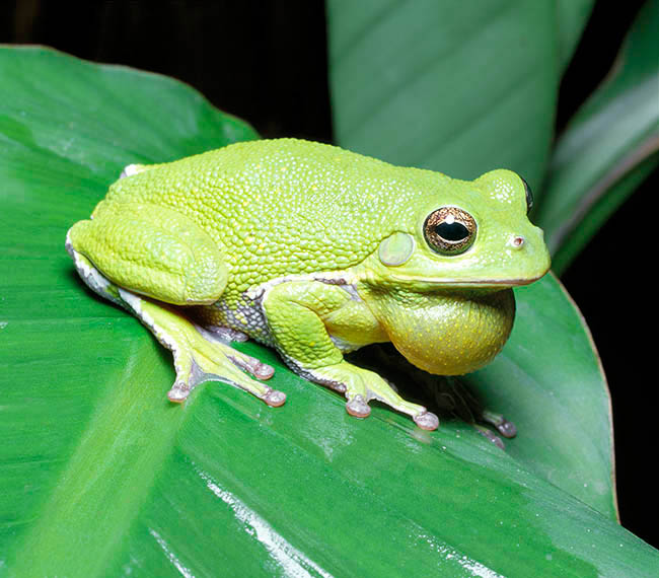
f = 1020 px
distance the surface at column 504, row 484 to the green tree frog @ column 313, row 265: 4 centimetres
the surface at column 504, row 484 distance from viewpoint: 11 centimetres
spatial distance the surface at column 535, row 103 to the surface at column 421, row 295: 6 centimetres
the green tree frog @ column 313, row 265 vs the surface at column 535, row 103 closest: the green tree frog @ column 313, row 265
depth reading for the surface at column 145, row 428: 11 centimetres
